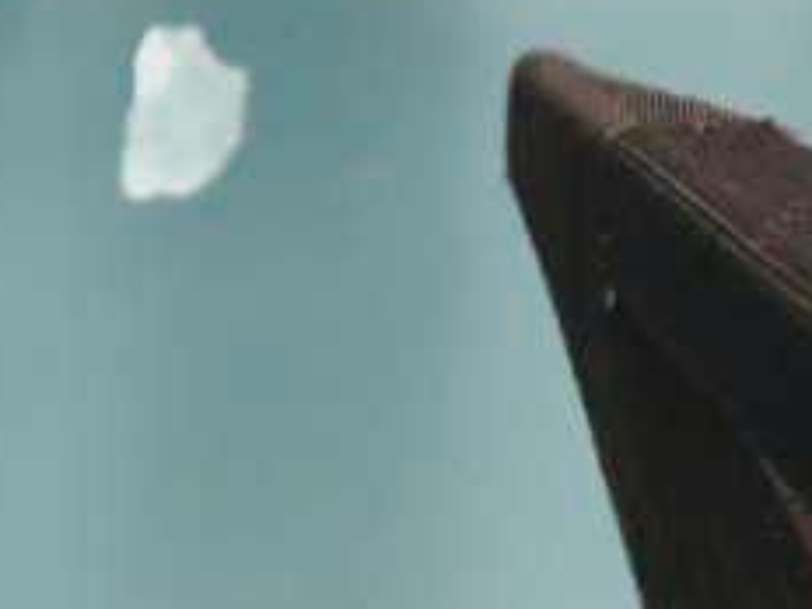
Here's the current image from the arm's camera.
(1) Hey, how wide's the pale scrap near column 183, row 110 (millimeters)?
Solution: 12 millimeters.
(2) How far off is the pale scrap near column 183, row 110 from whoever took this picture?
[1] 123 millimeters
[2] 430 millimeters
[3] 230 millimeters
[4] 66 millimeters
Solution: 3
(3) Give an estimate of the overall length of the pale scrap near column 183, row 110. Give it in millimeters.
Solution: 19 millimeters.
